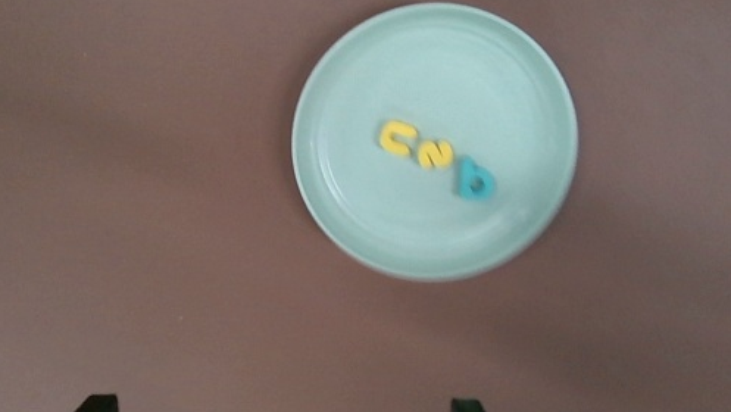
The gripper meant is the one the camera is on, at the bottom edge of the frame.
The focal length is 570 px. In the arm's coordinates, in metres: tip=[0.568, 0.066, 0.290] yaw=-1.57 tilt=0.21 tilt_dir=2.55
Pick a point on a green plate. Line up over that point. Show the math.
Green plate: at (368, 209)
Where the gripper would land: (354, 174)
Error right in the picture ≈ 0.011 m
Error up in the picture ≈ -0.028 m
Picture right, in the arm's axes = (cos(yaw), sin(yaw)) = (cos(-1.57), sin(-1.57)) = (0.001, -1.000)
Picture up, in the arm's axes = (-sin(yaw), cos(yaw)) = (1.000, 0.001)
Move = error right × picture right + error up × picture up = 0.011 × (0.001, -1.000) + (-0.028) × (1.000, 0.001) = (-0.028, -0.011) m
New position = tip + move = (0.568, 0.066) + (-0.028, -0.011) = (0.540, 0.055) m
Length of the move = √((-0.028)² + (-0.011)²) = 0.030 m
Lined up to begin with (within 0.02 m)? 0.030 ≥ 0.02, so no
